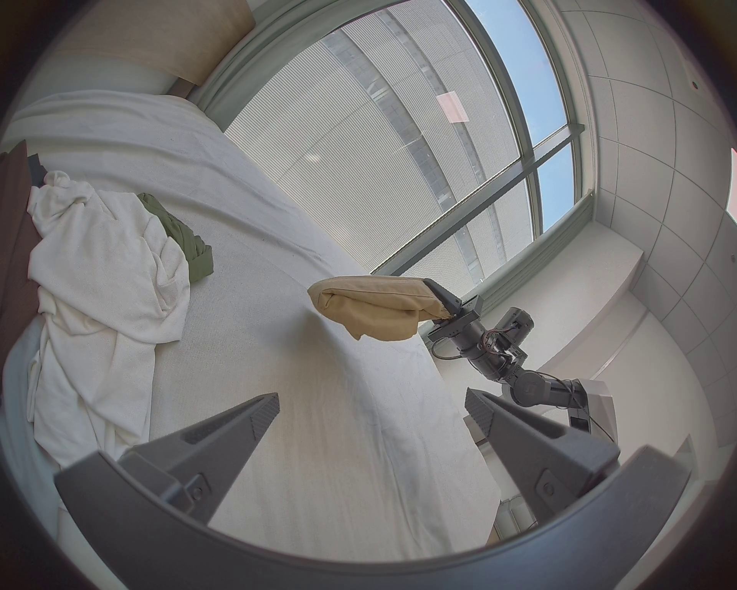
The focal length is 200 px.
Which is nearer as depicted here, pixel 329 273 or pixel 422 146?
pixel 329 273

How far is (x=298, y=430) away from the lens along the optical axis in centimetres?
22.4

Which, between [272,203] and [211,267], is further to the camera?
[272,203]

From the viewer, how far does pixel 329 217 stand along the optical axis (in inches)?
46.42

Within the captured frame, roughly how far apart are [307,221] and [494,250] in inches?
62.81

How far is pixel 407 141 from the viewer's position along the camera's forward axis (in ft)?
3.302

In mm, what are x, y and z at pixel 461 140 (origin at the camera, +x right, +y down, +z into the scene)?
(629, -1041, 1049)

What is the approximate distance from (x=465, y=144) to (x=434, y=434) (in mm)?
1626

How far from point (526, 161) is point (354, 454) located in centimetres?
206.5

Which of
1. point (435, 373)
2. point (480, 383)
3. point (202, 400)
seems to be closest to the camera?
point (202, 400)

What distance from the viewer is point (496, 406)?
6.8cm

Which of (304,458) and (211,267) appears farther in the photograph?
(211,267)

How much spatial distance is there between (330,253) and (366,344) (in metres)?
0.464

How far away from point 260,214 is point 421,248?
1114 mm

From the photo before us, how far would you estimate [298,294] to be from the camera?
1.435ft

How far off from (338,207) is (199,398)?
3.932 ft

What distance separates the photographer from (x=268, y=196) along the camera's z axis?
64.5 centimetres

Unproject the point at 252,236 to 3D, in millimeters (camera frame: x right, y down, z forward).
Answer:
(-265, -134, 405)

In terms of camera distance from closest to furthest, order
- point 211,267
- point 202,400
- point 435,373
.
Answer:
point 202,400 → point 211,267 → point 435,373

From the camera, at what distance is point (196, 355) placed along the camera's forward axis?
174mm

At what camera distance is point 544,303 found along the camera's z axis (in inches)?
62.13

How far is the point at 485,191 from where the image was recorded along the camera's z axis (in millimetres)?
1251

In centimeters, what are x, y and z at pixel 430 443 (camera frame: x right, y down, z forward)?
(17.2, 41.2, 45.6)
